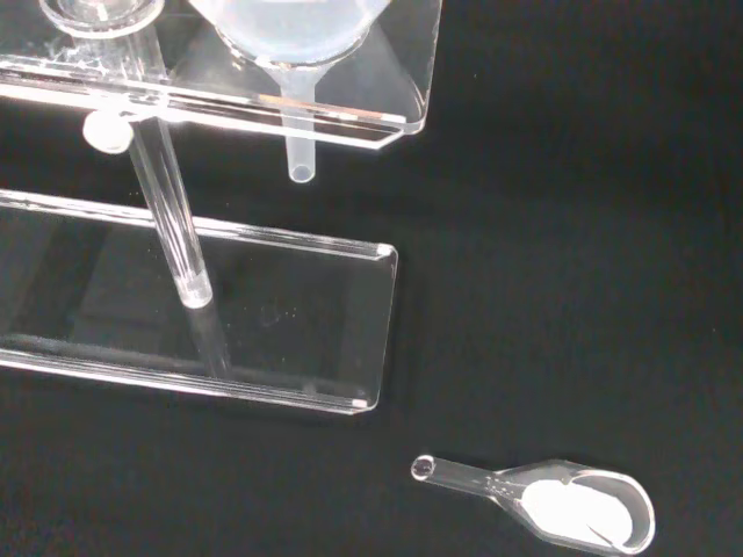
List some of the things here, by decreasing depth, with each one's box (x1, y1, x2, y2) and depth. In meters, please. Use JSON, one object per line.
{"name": "clear acrylic stand", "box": [0, 0, 441, 413], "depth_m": 0.365}
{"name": "glass weighing funnel", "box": [411, 455, 655, 556], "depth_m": 0.318}
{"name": "white powder", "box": [521, 480, 633, 548], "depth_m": 0.317}
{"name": "glass weighing funnel", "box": [39, 0, 212, 309], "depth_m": 0.201}
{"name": "translucent plastic funnel", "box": [190, 0, 391, 183], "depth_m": 0.187}

